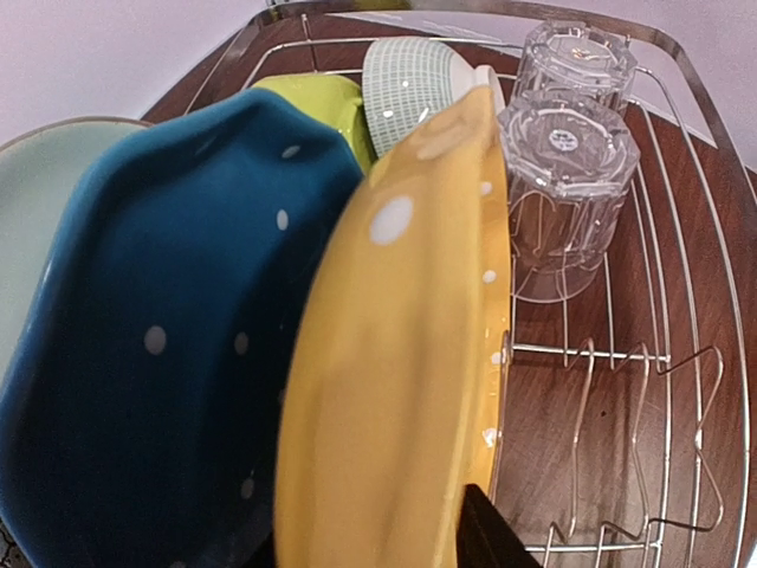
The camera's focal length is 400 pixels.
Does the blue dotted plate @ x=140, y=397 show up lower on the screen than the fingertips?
No.

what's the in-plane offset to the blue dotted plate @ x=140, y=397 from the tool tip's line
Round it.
6 centimetres to the left, then 4 centimetres up.

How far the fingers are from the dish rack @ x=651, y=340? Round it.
22 centimetres.

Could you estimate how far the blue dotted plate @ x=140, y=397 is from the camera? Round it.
8 centimetres.

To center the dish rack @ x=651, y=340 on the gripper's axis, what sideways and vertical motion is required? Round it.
17 centimetres to the right, then 3 centimetres down.

